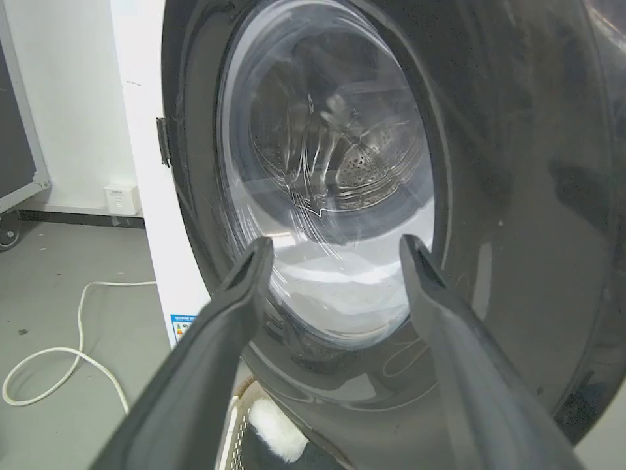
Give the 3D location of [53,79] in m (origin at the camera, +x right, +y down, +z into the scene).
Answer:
(-0.742, -0.443, 0.933)

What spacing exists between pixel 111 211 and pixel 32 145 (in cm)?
28.9

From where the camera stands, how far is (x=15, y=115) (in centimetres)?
94.0

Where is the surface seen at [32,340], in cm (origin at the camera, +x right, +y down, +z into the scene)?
(-60.7, 22.8, 72.7)

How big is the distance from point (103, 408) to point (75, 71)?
34.98 inches

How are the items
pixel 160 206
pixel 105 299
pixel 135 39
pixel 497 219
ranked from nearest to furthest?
pixel 497 219 → pixel 135 39 → pixel 160 206 → pixel 105 299

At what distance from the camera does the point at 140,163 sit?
46.6cm

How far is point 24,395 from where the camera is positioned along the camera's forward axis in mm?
614

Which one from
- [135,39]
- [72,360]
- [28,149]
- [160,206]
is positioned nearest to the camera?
[135,39]

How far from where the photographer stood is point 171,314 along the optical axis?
60.6 centimetres

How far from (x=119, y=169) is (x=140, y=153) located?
0.72 meters

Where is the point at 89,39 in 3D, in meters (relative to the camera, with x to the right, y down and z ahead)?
(-0.607, -0.531, 0.879)

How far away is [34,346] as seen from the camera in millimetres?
715

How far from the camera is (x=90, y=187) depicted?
3.615ft

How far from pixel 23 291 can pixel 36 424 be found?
1.458 ft

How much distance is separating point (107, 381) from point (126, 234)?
2.006 ft

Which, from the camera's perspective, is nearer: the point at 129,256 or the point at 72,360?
the point at 72,360

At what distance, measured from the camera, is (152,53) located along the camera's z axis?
39.3cm

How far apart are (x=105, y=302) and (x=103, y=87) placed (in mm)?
606

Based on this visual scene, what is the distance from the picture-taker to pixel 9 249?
3.385ft

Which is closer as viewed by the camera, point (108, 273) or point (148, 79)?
point (148, 79)

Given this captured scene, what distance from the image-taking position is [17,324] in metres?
0.77

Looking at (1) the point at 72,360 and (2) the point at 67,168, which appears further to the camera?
(2) the point at 67,168
